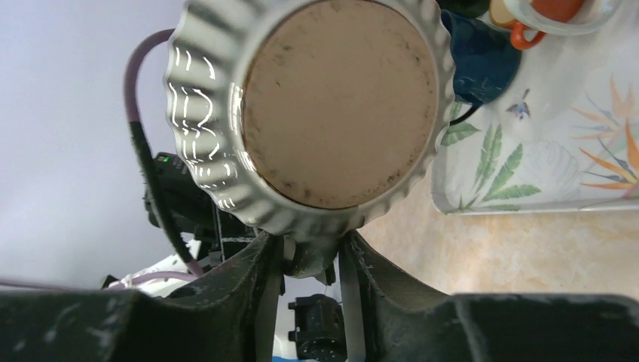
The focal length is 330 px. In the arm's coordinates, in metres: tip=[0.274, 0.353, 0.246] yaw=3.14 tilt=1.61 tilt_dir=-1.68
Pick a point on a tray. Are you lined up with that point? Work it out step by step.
Tray: at (539, 156)
Going straight down, the gripper lands: right of the image
Offset right in the image ≈ 0.002 m
Offset up in the image ≈ 0.139 m
Image right, in the arm's axes = (cos(yaw), sin(yaw)) = (cos(3.14), sin(3.14)) = (-1.000, 0.002)
Image up, in the arm's axes = (-sin(yaw), cos(yaw)) = (-0.002, -1.000)
Move = offset right × image right + offset up × image up = 0.002 × (-1.000, 0.002) + 0.139 × (-0.002, -1.000) = (-0.002, -0.139) m
Target = tip + move = (0.274, 0.353) + (-0.002, -0.139) = (0.272, 0.214) m
Length of the move = √((-0.002)² + (-0.139)²) = 0.139 m
Lined up (within 0.02 m)? 0.139 ≥ 0.02, so no
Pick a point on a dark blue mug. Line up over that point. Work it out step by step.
Dark blue mug: at (487, 58)
Going straight down, the gripper lands: right of the image
Offset right in the image ≈ 0.043 m (measured in the arm's xy plane; from this camera angle, the point appears left of the landing spot)
Offset up in the image ≈ 0.227 m
Image right, in the arm's axes = (cos(yaw), sin(yaw)) = (cos(3.14), sin(3.14)) = (-1.000, 0.002)
Image up, in the arm's axes = (-sin(yaw), cos(yaw)) = (-0.002, -1.000)
Move = offset right × image right + offset up × image up = 0.043 × (-1.000, 0.002) + 0.227 × (-0.002, -1.000) = (-0.043, -0.227) m
Target = tip + move = (0.274, 0.353) + (-0.043, -0.227) = (0.231, 0.126) m
Length of the move = √((-0.043)² + (-0.227)²) = 0.231 m
Lined up before the move (within 0.02 m)? 0.231 ≥ 0.02, so no
